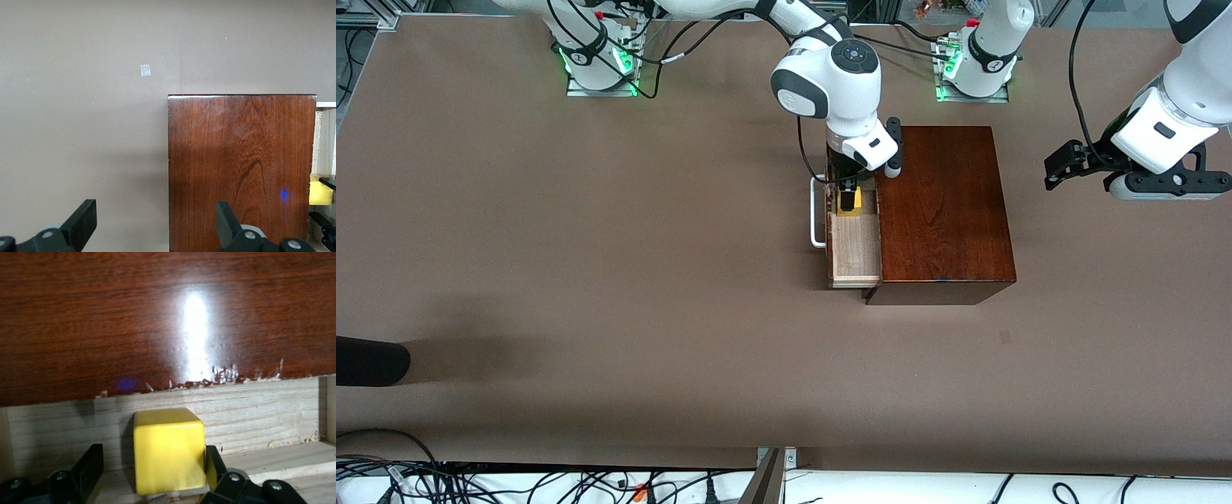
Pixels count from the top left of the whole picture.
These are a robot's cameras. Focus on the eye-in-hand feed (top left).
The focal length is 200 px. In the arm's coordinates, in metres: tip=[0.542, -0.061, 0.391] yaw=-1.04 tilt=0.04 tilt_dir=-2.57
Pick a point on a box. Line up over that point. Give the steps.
Box: at (236, 168)
Where the gripper would land: (165, 131)
Offset right in the picture: about 0.127 m
Offset up in the picture: about -0.036 m
Picture right, in the arm's axes = (cos(yaw), sin(yaw)) = (cos(-1.04), sin(-1.04)) = (0.506, -0.862)
Picture up, in the arm's axes = (-sin(yaw), cos(yaw)) = (0.862, 0.506)
Move = offset right * picture right + offset up * picture up = 0.127 * (0.506, -0.862) + (-0.036) * (0.862, 0.506) = (0.033, -0.128) m
New position = tip + move = (0.542, -0.061) + (0.033, -0.128) = (0.575, -0.189) m
Length of the move = sqrt(0.033^2 + (-0.128)^2) = 0.132 m
Lined up to begin with (within 0.02 m)? 0.132 >= 0.02, so no
